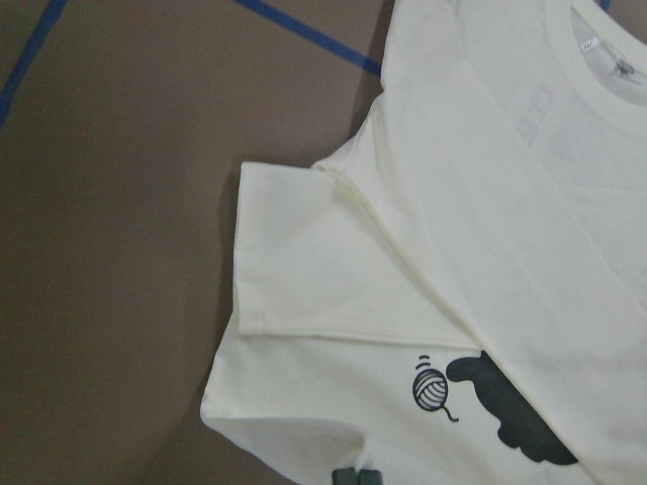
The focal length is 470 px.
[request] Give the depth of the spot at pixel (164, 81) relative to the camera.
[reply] approximately 313 millimeters
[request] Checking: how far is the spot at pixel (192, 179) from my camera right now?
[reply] approximately 310 millimeters
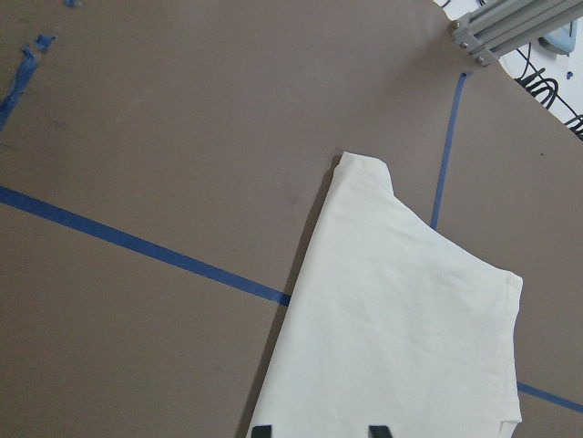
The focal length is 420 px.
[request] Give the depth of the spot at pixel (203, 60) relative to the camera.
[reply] approximately 358 millimeters
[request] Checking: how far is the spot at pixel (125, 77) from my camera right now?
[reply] approximately 322 millimeters
